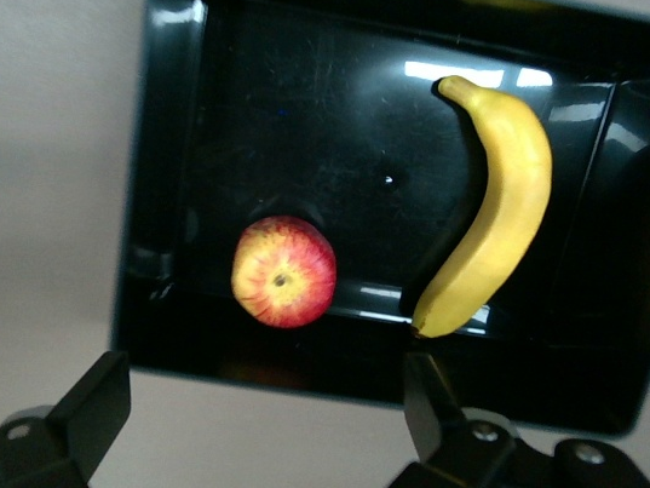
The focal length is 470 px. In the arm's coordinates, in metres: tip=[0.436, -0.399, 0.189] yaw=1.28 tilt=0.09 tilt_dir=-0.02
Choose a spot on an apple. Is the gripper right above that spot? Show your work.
Apple: pixel (283, 275)
Going straight down, the gripper lands at: (275, 265)
Error right in the picture ≈ 0.006 m
Error up in the picture ≈ -0.007 m
Picture right, in the arm's axes = (cos(yaw), sin(yaw)) = (cos(1.28), sin(1.28)) = (0.287, 0.958)
Picture up, in the arm's axes = (-sin(yaw), cos(yaw)) = (-0.958, 0.287)
Move = error right * picture right + error up * picture up = 0.006 * (0.287, 0.958) + (-0.007) * (-0.958, 0.287) = (0.008, 0.004) m
New position = tip + move = (0.436, -0.399) + (0.008, 0.004) = (0.444, -0.395) m
Length of the move = sqrt(0.008^2 + 0.004^2) = 0.009 m
Lined up (within 0.02 m)? 0.009 < 0.02, so yes
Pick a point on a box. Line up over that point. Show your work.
Box: pixel (294, 58)
Going straight down, the gripper lands at: (275, 265)
Error right in the picture ≈ 0.016 m
Error up in the picture ≈ 0.132 m
Picture right, in the arm's axes = (cos(yaw), sin(yaw)) = (cos(1.28), sin(1.28)) = (0.287, 0.958)
Picture up, in the arm's axes = (-sin(yaw), cos(yaw)) = (-0.958, 0.287)
Move = error right * picture right + error up * picture up = 0.016 * (0.287, 0.958) + 0.132 * (-0.958, 0.287) = (-0.122, 0.053) m
New position = tip + move = (0.436, -0.399) + (-0.122, 0.053) = (0.314, -0.346) m
Length of the move = sqrt((-0.122)^2 + 0.053^2) = 0.133 m
Already lined up (within 0.02 m)? 0.133 >= 0.02, so no
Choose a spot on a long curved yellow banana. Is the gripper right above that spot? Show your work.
Long curved yellow banana: pixel (501, 233)
Going straight down, the gripper lands at: (275, 265)
Error right in the picture ≈ 0.152 m
Error up in the picture ≈ 0.013 m
Picture right, in the arm's axes = (cos(yaw), sin(yaw)) = (cos(1.28), sin(1.28)) = (0.287, 0.958)
Picture up, in the arm's axes = (-sin(yaw), cos(yaw)) = (-0.958, 0.287)
Move = error right * picture right + error up * picture up = 0.152 * (0.287, 0.958) + 0.013 * (-0.958, 0.287) = (0.031, 0.149) m
New position = tip + move = (0.436, -0.399) + (0.031, 0.149) = (0.467, -0.250) m
Length of the move = sqrt(0.031^2 + 0.149^2) = 0.152 m
Lined up (within 0.02 m)? 0.152 >= 0.02, so no
